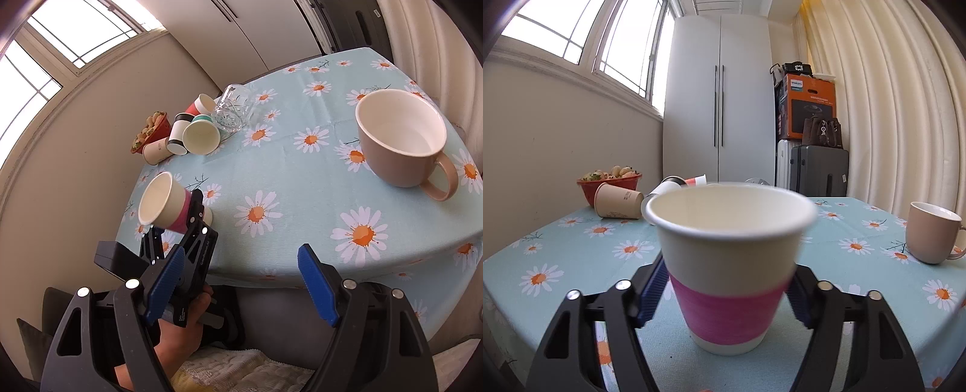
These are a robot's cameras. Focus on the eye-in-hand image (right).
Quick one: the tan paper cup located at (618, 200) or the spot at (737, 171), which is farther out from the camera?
My answer is the spot at (737, 171).

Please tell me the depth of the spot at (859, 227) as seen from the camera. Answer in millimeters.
Looks like 276 millimeters.

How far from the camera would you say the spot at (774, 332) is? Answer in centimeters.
The camera is 10.1 centimeters from the spot at (774, 332).

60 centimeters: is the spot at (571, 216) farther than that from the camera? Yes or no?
No.

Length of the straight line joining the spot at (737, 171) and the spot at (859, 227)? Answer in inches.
Straight line: 54.3 inches.

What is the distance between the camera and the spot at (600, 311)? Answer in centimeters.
Its depth is about 5.6 centimeters.

